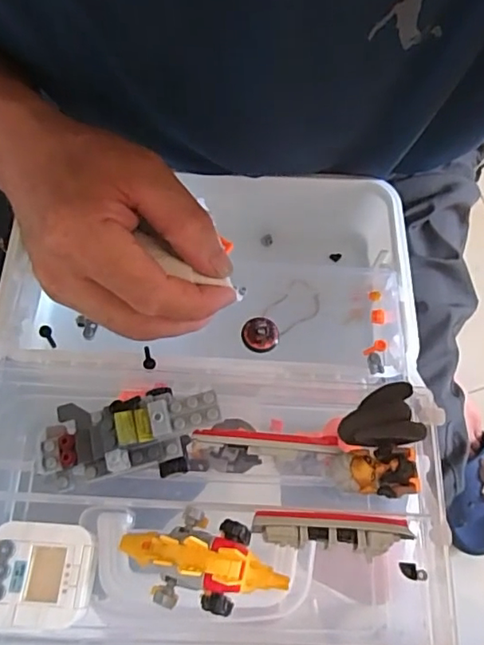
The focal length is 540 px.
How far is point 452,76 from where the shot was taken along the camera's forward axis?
10.66 inches

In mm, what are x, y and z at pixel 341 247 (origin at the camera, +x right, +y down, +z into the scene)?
(83, -62, 450)

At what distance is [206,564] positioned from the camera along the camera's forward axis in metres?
0.22

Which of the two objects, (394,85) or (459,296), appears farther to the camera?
(459,296)

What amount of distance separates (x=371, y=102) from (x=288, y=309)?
0.17 metres

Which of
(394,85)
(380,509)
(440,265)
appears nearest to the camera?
(394,85)

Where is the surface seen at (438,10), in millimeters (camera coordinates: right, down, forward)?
(85, -134, 234)

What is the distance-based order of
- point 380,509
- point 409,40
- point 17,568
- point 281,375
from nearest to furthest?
point 17,568 → point 409,40 → point 281,375 → point 380,509

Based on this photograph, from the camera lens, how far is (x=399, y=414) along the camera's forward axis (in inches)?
10.43

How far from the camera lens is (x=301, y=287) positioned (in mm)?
436

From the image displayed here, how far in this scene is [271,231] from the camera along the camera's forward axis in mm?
452

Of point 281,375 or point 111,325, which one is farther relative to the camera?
point 281,375

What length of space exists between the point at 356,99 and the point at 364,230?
154 mm

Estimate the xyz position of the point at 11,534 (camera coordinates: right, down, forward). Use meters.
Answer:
(-0.098, 0.090, 0.230)

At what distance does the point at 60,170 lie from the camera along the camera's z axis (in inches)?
10.50

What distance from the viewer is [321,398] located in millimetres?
330

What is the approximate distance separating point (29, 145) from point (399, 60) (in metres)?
0.19

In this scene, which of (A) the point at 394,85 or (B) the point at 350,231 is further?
(B) the point at 350,231

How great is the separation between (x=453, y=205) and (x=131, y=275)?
1.036ft

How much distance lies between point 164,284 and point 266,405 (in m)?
0.10

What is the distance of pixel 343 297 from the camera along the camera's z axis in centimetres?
43.5

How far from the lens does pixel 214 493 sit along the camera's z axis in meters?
0.45

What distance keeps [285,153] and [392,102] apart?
0.262ft
